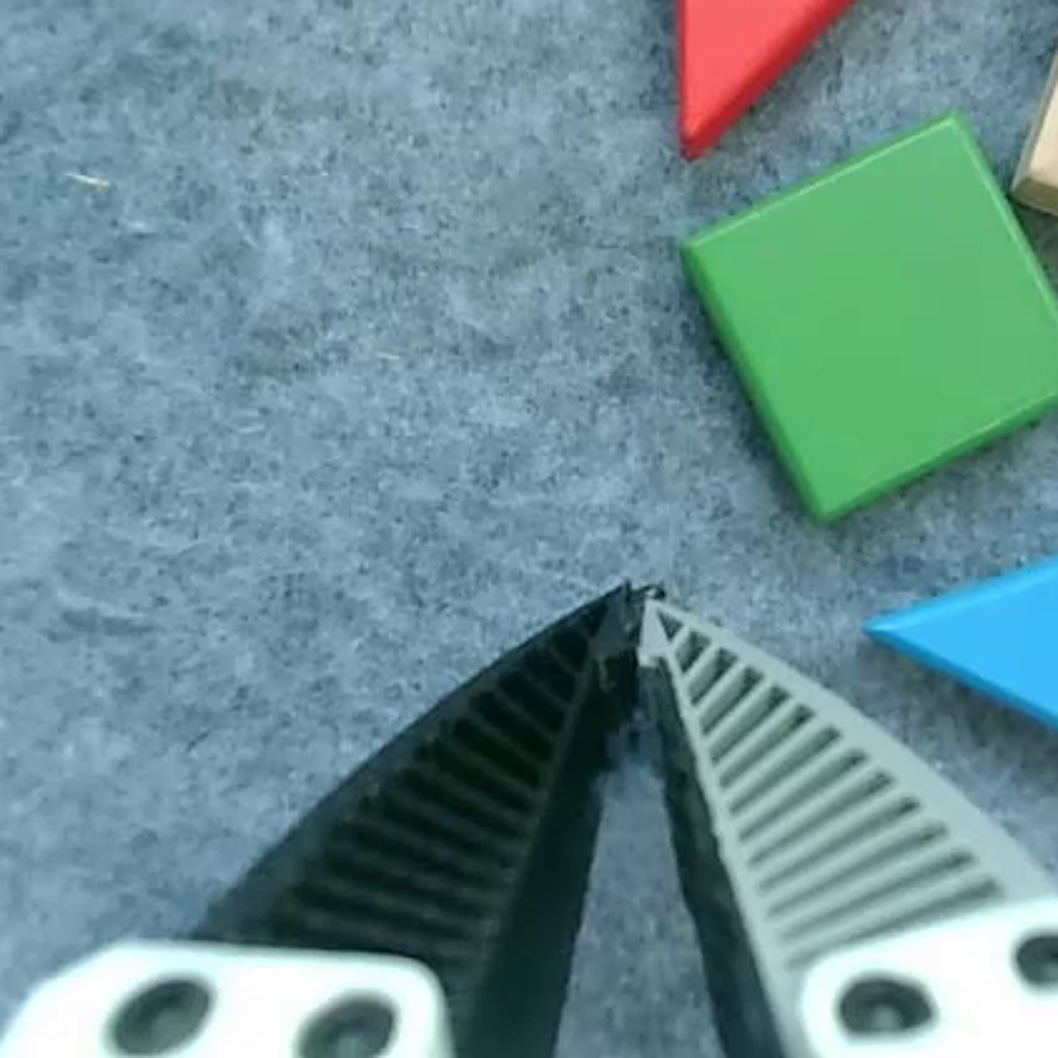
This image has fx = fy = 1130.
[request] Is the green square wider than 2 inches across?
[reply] No
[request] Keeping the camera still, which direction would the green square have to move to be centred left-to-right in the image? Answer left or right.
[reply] Left
